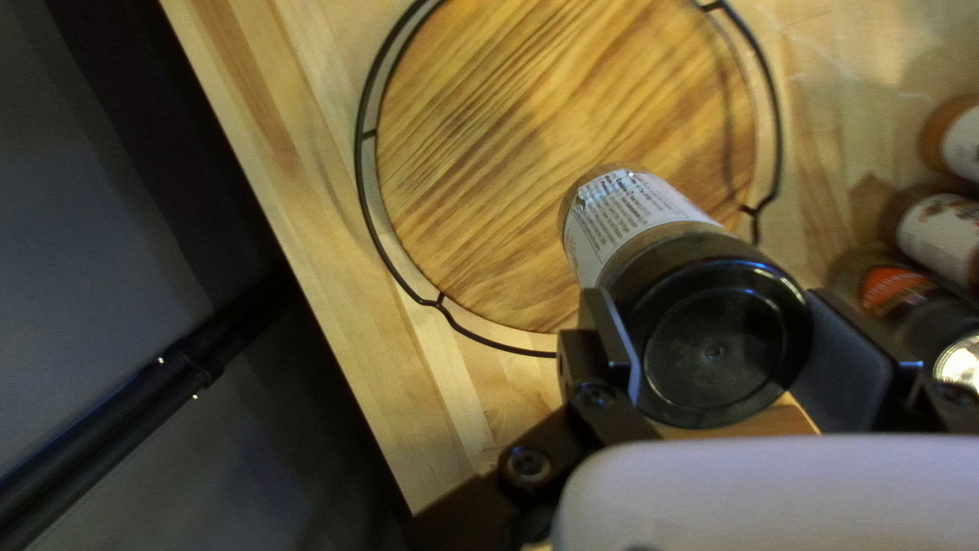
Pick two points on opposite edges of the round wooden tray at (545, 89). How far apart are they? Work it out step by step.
Real span ~ 22.7 cm
Edge pixels: (376, 166), (754, 166)
Span in pixels = 754 - 376 = 378 px
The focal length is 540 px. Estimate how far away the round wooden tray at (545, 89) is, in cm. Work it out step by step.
Depth = focal length * real span / span in pixels = 540 * 22.7 / 378 = 32.4 cm
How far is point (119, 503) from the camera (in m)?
0.404
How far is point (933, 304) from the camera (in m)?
0.275
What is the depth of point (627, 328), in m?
0.150
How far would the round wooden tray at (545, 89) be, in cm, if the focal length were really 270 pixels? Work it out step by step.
Depth = focal length * real span / span in pixels = 270 * 22.7 / 378 = 16.2 cm
